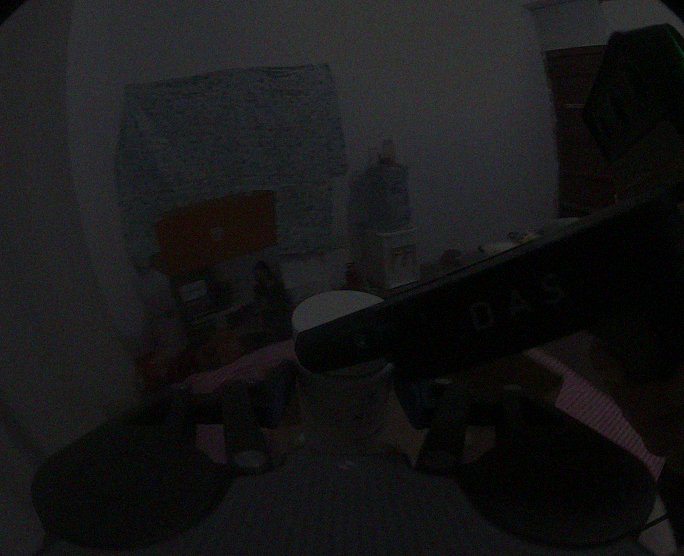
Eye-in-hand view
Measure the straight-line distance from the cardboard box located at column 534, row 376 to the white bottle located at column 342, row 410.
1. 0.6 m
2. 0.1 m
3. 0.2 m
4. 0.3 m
4. 0.3 m
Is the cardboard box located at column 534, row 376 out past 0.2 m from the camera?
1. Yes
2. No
1. Yes
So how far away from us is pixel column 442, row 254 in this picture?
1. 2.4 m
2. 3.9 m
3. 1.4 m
1. 2.4 m
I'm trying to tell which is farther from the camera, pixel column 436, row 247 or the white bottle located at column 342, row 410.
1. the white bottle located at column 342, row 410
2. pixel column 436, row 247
2. pixel column 436, row 247
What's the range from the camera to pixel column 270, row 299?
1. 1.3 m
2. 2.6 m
1. 1.3 m
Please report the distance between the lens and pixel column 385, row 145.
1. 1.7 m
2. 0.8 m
1. 1.7 m
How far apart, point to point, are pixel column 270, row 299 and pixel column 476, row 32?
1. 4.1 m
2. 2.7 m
2. 2.7 m
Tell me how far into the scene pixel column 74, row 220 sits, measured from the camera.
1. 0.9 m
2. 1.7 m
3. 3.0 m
1. 0.9 m
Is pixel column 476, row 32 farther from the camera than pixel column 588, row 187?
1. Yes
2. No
2. No
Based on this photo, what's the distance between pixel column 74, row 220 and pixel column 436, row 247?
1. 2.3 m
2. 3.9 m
1. 2.3 m
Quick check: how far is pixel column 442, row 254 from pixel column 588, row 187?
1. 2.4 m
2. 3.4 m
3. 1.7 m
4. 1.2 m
3. 1.7 m
